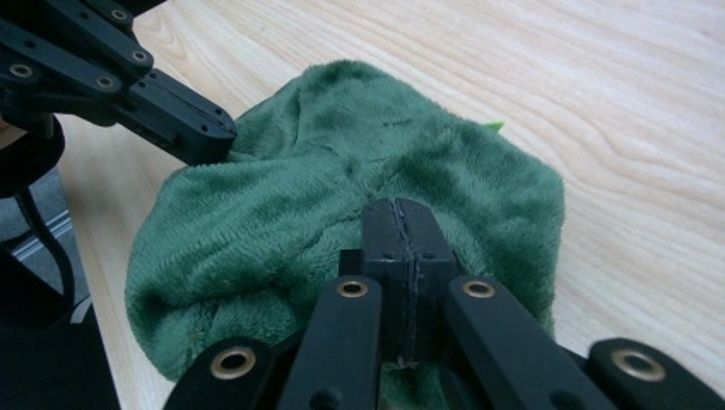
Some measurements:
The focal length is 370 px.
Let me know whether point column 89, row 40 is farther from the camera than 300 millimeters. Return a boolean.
false

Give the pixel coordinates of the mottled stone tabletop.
I don't see any mottled stone tabletop in this image.

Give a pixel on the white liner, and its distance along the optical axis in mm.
I don't see a white liner.

